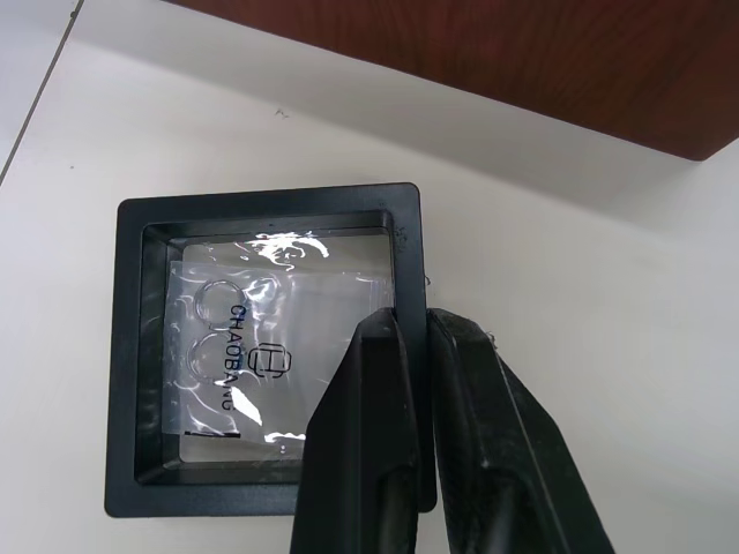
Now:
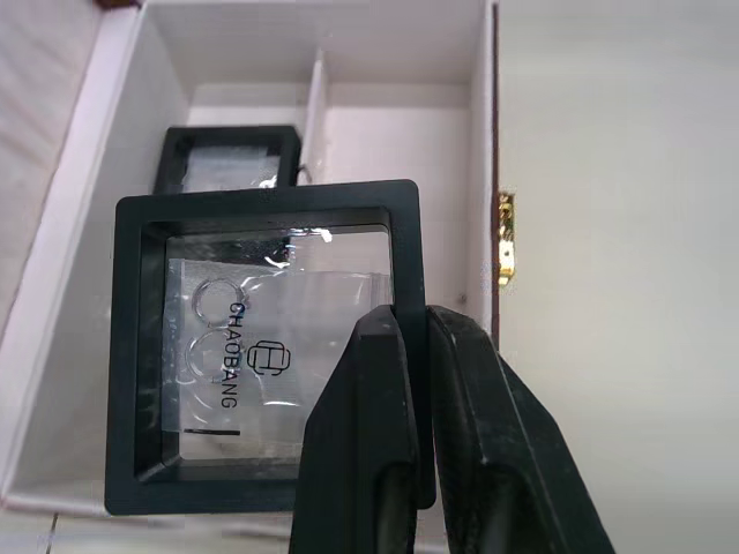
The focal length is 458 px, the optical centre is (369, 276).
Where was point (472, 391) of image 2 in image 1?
on the gripper
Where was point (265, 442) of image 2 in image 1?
moved
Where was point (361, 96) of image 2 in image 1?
out of view
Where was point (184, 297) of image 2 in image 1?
moved
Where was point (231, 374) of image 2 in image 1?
moved
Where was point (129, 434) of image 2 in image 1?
on the gripper
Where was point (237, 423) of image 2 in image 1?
moved
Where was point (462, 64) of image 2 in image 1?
out of view
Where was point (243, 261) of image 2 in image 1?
moved
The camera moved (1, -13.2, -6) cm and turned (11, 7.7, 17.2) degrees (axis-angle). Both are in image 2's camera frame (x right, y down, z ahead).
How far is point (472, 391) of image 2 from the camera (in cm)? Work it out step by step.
Match in image 1: it moves with the camera, so can't triangulate
Depth ≈ 6.7 cm
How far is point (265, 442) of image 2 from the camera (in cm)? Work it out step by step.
Match in image 1: it moved, so can't triangulate
Depth ≈ 10.3 cm
